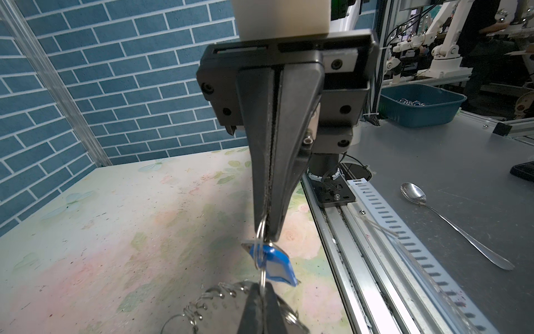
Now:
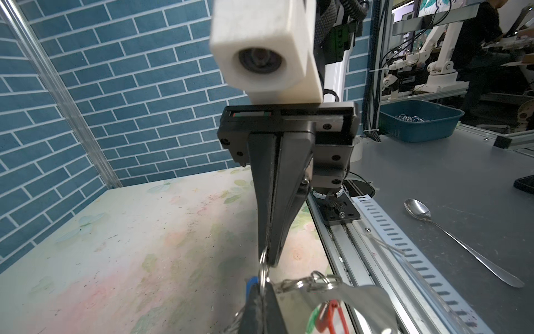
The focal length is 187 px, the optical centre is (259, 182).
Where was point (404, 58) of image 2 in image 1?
[408, 40]
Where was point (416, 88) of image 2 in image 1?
[419, 73]
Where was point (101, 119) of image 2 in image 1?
[86, 91]
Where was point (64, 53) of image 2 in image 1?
[42, 14]
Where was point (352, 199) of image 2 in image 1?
[348, 182]
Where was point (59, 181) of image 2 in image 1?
[43, 156]
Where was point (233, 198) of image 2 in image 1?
[227, 179]
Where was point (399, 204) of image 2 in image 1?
[395, 188]
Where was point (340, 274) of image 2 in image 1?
[333, 255]
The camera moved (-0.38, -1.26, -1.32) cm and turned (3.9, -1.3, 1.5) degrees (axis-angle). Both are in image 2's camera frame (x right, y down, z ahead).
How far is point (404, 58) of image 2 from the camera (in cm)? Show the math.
Match in image 1: (408, 40)
Lens distortion: small, but non-square pixels can throw off triangulation
Depth by eye ≈ 93.9 cm
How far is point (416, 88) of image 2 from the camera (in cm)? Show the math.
Match in image 1: (419, 73)
Lens distortion: small, but non-square pixels can throw off triangulation
Depth by eye ≈ 101.5 cm
